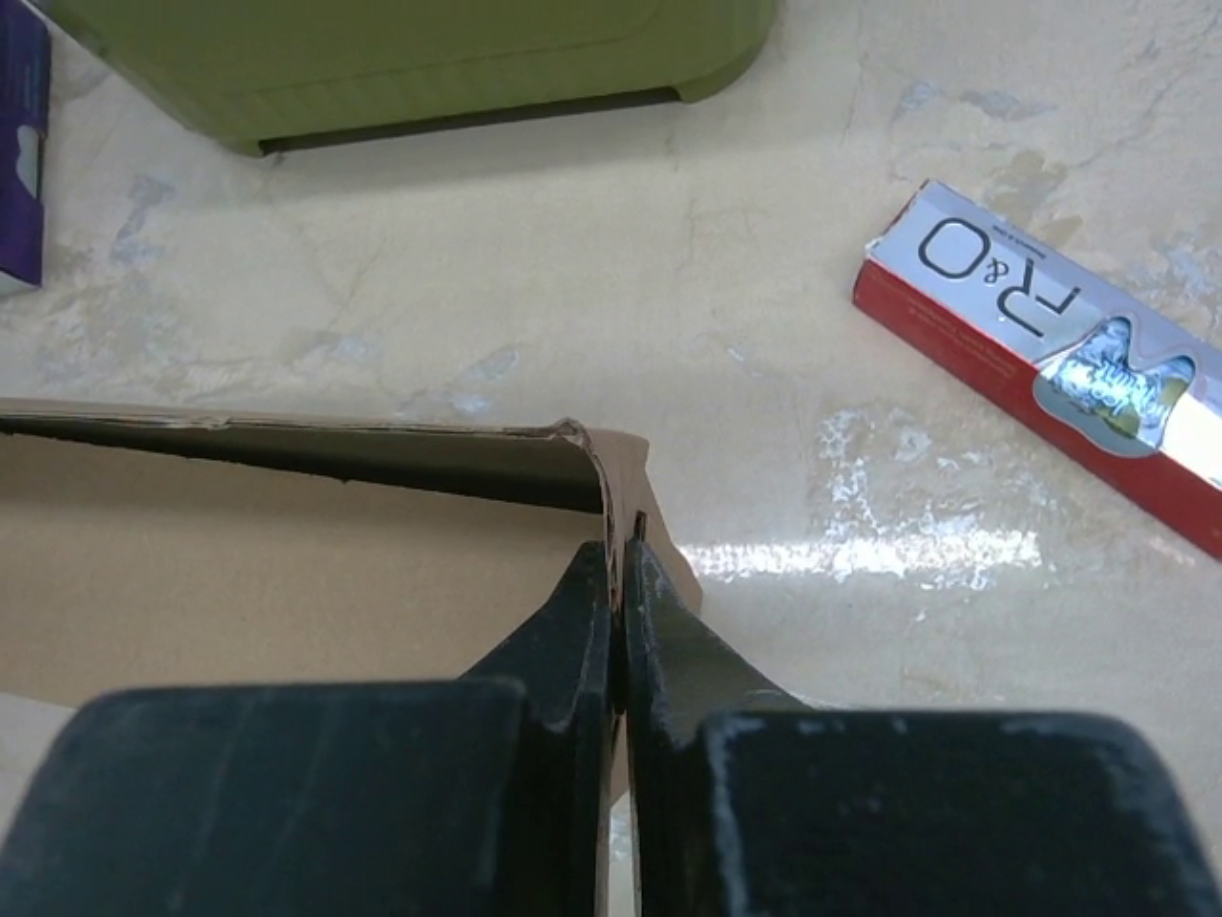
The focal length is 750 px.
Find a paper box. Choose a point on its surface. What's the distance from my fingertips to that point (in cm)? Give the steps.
Where the fingertips would meet: pixel (619, 560), depth ≈ 14.9 cm
Paper box: pixel (1104, 377), depth ≈ 28.1 cm
Forward = object depth - fingertip depth = 28.1 - 14.9 = 13.2 cm
Right of the fingertips ≈ 18.2 cm
Down from the fingertips ≈ -5.3 cm
Distance = √(forward² + right² + down²) = √(13.2² + 18.2² + (-5.3)²) = 23.1 cm
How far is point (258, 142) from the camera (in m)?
0.409
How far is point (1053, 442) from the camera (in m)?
0.313
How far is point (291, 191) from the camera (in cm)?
41.2
